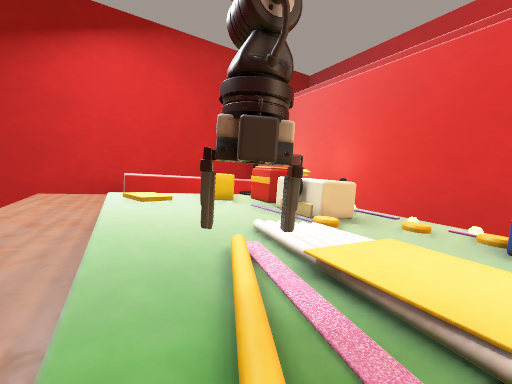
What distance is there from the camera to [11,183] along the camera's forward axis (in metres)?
1.859

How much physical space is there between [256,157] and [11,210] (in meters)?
0.887

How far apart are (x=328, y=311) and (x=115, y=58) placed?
8.583 feet

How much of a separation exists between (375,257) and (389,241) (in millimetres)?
122

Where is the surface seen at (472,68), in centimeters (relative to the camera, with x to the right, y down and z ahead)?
(92.7, -52.9, 102.4)

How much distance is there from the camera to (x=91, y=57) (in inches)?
79.47

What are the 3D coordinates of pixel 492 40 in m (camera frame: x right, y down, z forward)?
(0.960, -0.615, 0.970)

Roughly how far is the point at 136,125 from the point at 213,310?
7.830ft

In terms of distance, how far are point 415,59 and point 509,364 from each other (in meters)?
1.470

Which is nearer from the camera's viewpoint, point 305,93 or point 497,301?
point 497,301

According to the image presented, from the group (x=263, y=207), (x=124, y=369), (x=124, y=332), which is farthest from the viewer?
(x=263, y=207)

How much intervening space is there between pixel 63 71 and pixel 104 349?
2529 millimetres

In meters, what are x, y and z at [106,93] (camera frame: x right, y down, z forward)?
(-1.312, -0.864, 2.097)

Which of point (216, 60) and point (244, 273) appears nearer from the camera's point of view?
point (244, 273)

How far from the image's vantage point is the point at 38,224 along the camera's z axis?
0.577m

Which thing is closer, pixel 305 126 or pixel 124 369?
pixel 124 369

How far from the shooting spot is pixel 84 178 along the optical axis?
208.4 centimetres

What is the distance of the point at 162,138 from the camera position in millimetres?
2360

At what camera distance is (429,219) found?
3.785ft

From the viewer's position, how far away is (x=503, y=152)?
93.6cm

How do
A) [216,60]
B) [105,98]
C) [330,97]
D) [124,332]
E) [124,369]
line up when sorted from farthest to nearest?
[216,60]
[105,98]
[330,97]
[124,332]
[124,369]

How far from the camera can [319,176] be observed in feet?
5.883

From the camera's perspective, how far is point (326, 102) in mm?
1747
